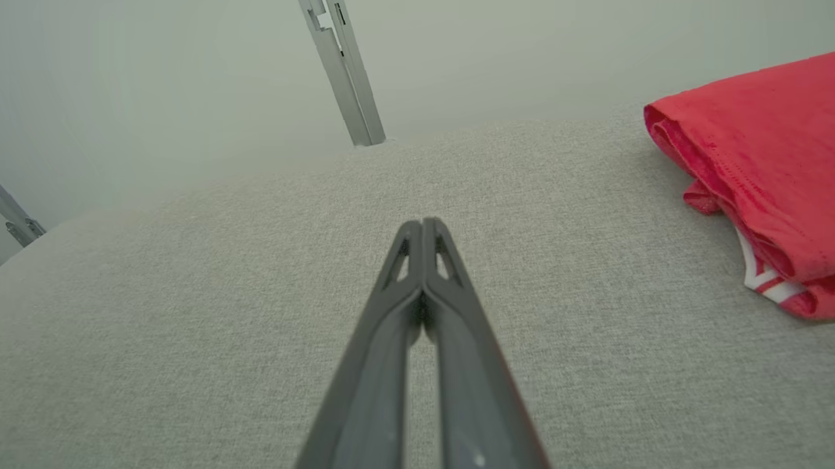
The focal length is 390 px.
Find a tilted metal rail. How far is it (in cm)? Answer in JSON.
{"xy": [330, 38], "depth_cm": 69.1}
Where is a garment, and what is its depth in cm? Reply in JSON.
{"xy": [801, 170], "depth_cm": 19.3}
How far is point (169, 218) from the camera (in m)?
0.427
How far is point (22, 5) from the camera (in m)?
0.699
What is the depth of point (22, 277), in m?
0.418
